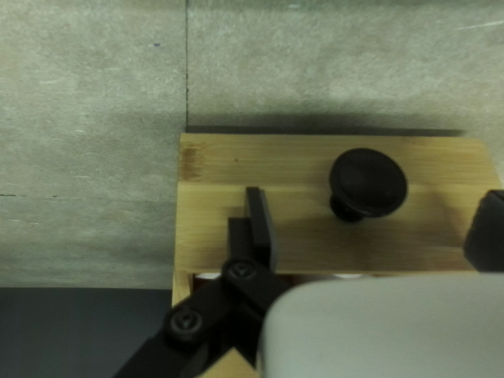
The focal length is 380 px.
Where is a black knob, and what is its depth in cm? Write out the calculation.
Location: (367, 179)
Endpoints: (330, 189), (405, 175)
Span in pixels = √((405 - 330)² + (189 - 175)²) = 76 px
Physical span ≈ 3.4 cm
Depth = focal length × physical span / span in pixels = 380 × 3.4 / 76 = 17.0 cm
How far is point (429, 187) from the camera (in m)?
0.182
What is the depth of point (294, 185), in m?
0.180
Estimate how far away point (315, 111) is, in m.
0.185
